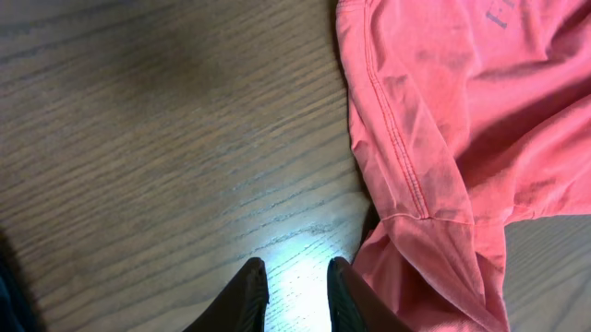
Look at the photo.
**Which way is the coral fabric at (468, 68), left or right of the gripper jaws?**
Right.

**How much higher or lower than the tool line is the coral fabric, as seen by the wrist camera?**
Up by 0.038m.

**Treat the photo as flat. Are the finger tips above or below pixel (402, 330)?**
Above.

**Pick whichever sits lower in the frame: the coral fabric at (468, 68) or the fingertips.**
The fingertips.

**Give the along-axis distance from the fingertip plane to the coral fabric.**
0.179m.

